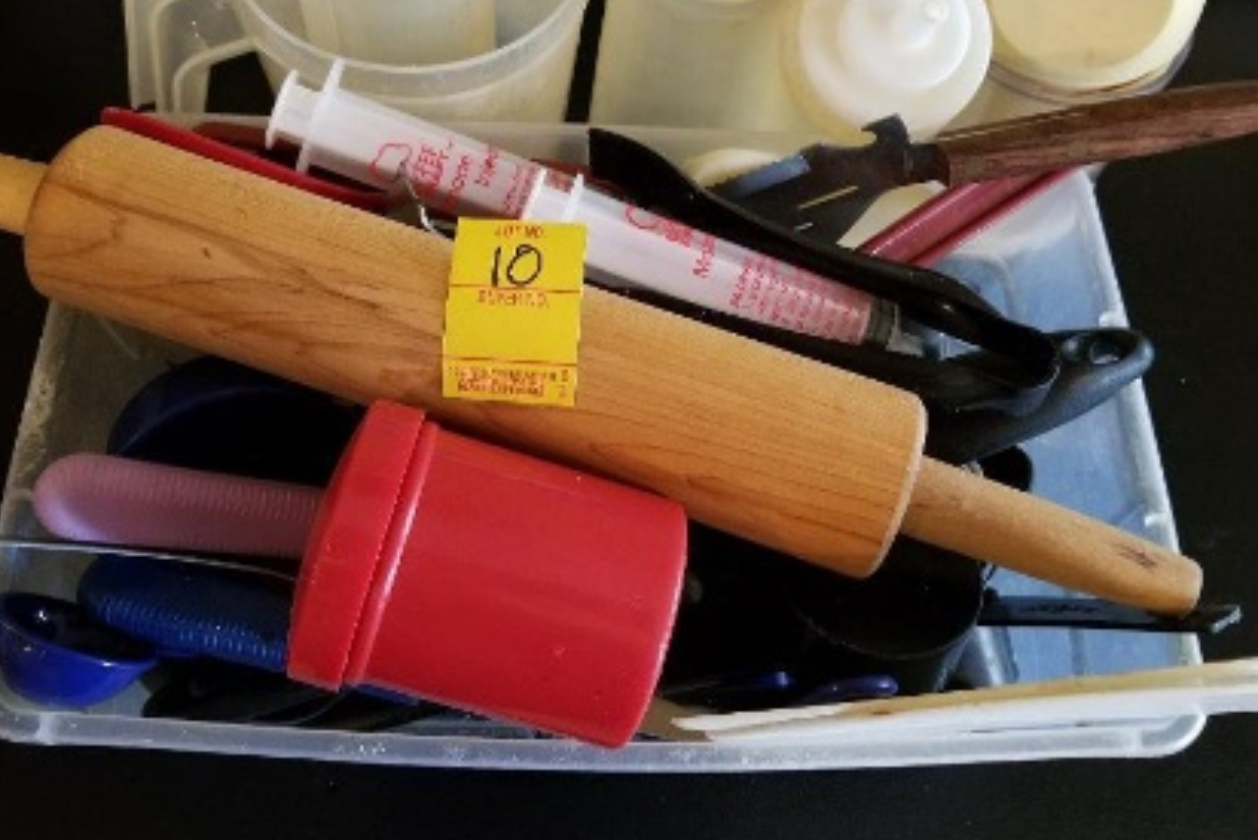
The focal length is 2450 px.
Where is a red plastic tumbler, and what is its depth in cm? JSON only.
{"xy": [487, 581], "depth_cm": 68.4}
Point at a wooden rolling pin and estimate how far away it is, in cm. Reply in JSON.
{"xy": [383, 340], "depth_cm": 70.7}
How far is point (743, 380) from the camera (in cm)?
70.8
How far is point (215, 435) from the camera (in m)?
0.777
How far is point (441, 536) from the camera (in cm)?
68.3
